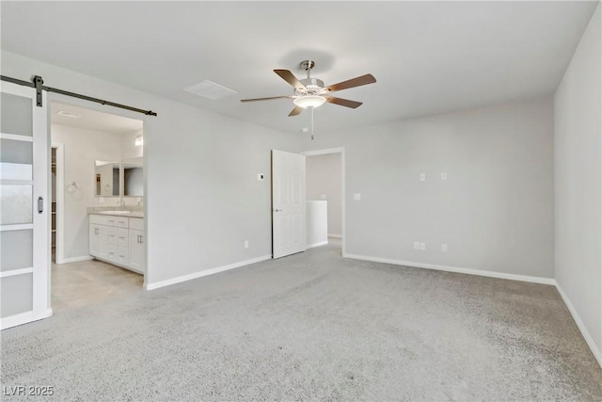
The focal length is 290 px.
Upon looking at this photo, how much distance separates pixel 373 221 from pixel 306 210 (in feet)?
6.04

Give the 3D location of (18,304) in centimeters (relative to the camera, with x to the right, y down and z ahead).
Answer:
(-262, 96, 270)

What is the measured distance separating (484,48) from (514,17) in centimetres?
44

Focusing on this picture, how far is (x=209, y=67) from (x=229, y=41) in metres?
0.58

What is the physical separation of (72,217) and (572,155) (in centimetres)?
739

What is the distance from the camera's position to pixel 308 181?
30.2ft

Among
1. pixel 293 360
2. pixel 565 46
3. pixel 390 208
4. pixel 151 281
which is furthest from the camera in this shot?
pixel 390 208

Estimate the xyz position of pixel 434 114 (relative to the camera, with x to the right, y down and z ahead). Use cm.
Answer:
(213, -138, 466)

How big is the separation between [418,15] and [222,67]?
1.85 metres

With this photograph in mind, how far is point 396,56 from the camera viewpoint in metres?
2.74

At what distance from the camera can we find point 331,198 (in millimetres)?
8742

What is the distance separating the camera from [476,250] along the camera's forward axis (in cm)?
438

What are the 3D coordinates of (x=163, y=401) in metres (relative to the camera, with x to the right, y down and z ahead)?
(-0.79, 1.15, 1.68)

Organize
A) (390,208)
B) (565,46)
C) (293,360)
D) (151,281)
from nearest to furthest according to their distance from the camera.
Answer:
(293,360) < (565,46) < (151,281) < (390,208)

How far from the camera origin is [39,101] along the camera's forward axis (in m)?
2.81

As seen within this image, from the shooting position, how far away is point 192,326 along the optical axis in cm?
265

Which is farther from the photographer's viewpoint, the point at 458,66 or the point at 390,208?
the point at 390,208

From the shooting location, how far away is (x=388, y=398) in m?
1.70

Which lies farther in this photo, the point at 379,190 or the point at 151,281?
the point at 379,190

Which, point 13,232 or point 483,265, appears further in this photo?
point 483,265

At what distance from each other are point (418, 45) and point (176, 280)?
3.95 meters

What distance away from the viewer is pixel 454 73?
313 centimetres

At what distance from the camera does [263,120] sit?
16.2ft
